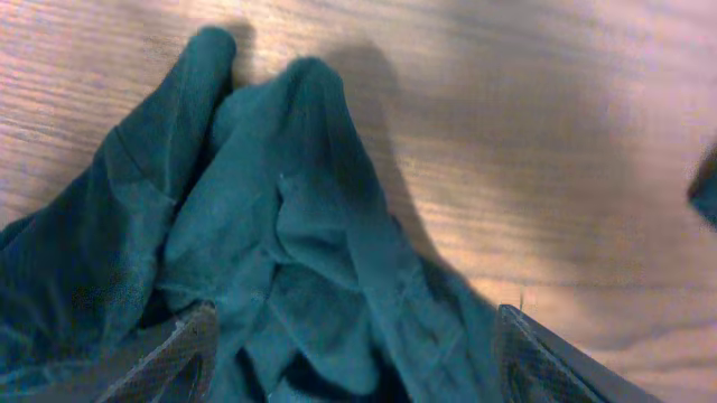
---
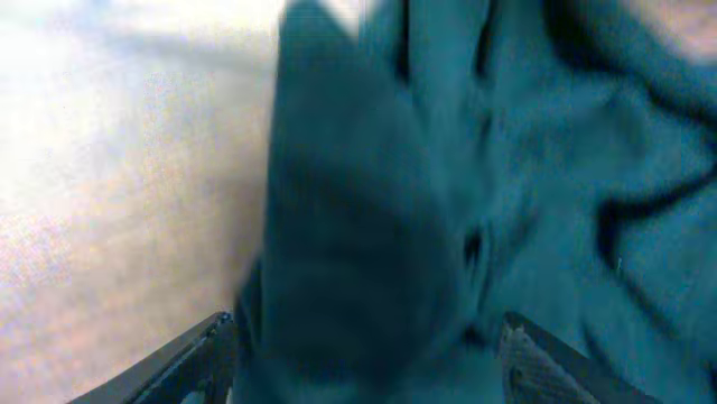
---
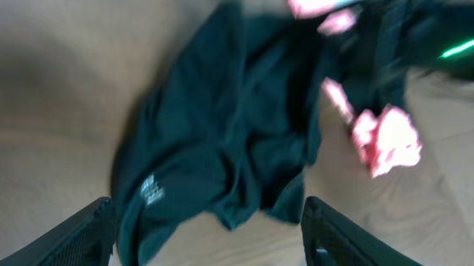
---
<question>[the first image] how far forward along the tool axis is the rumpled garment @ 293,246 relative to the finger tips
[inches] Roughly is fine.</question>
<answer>4 in</answer>
